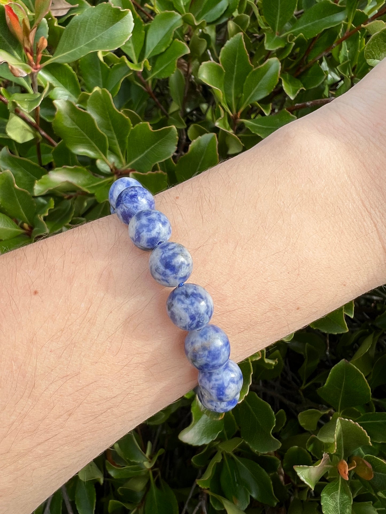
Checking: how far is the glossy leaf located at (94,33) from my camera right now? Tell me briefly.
The camera is 149mm from the glossy leaf located at (94,33).
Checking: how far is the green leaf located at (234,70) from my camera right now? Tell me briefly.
The camera is 168mm from the green leaf located at (234,70).
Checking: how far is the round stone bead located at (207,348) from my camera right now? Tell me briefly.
The camera is 124mm from the round stone bead located at (207,348).
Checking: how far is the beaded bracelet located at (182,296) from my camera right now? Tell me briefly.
The camera is 124mm from the beaded bracelet located at (182,296).
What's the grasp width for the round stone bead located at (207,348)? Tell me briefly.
My estimate is 11mm.
